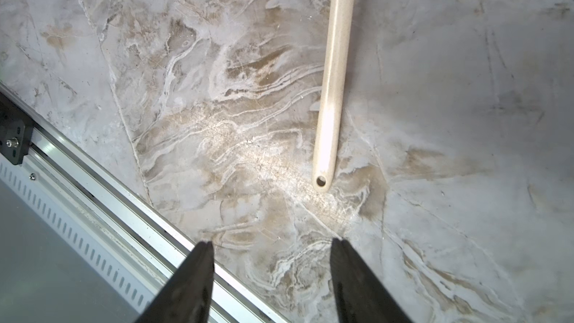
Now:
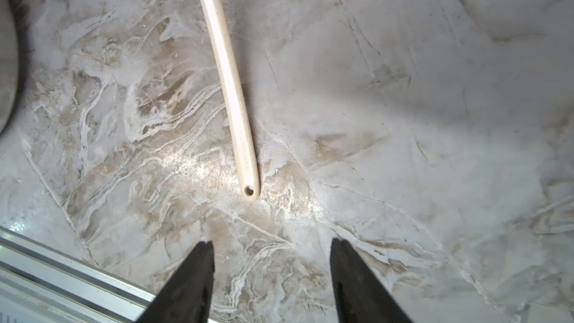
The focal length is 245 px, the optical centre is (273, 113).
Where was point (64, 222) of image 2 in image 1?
[131, 157]
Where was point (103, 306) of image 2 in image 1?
[149, 243]
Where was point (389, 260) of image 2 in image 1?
[454, 297]
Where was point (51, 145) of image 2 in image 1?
[135, 83]
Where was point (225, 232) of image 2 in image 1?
[283, 214]
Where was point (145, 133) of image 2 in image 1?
[227, 95]
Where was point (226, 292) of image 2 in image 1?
[269, 270]
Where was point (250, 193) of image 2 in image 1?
[321, 184]
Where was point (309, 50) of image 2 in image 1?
[428, 54]
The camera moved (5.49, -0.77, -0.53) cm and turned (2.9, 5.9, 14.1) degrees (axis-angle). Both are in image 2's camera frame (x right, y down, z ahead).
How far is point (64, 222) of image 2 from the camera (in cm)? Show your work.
In image 1: (131, 157)
Lens distortion: small, but non-square pixels can throw off triangulation
Depth by eye ≈ 26.8 cm
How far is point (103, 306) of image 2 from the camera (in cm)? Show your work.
In image 1: (149, 243)
Lens distortion: small, but non-square pixels can throw off triangulation
Depth by eye ≈ 27.2 cm
